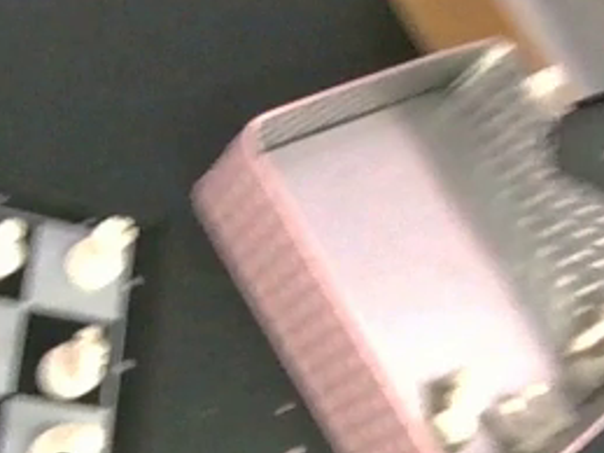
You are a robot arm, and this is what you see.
<question>in the picture how much farther away the surface at <586, 85> is than the surface at <89, 152>
Report lengths in millimeters. Reply in plain English.</question>
<answer>The surface at <586, 85> is 190 millimetres farther back.</answer>
<question>Range to the surface at <204, 412>, in millimeters? Reply in plain English.</question>
<answer>About 341 millimetres from the camera.</answer>
<question>500 millimetres: is the surface at <190, 215> farther than that from the camera? Return a boolean.</question>
<answer>False</answer>
<question>Let me check the distance from the surface at <192, 183> to the surface at <427, 318>. Report lengths in millimeters. Reply in plain English.</question>
<answer>The distance is about 119 millimetres.</answer>
<question>Estimate how far from the lens the surface at <192, 183> is. Report lengths in millimeters. Reply in plain English.</question>
<answer>379 millimetres or so.</answer>
<question>How far is it from the surface at <204, 412> over to the surface at <89, 152>, in millimeters? Reply in plain English.</question>
<answer>Estimated: 111 millimetres.</answer>
<question>Where along the depth axis is the surface at <427, 318>, counting from the camera, in millimeters? Reply in plain English.</question>
<answer>Roughly 404 millimetres from the viewpoint.</answer>
